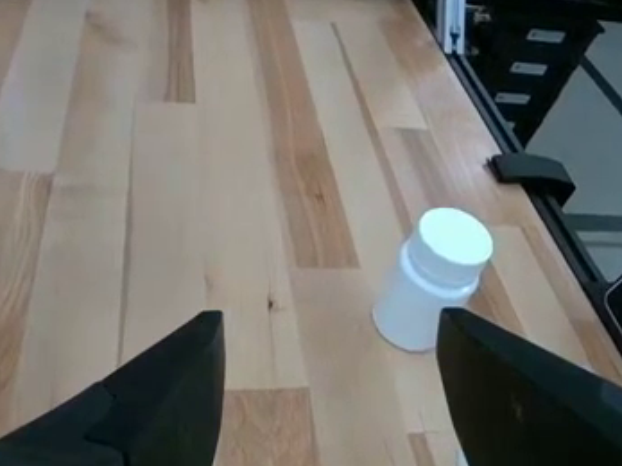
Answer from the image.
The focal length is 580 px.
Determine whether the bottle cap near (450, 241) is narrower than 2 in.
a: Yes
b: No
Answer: a: Yes
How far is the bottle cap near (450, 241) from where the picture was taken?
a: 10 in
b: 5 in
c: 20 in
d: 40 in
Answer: a: 10 in
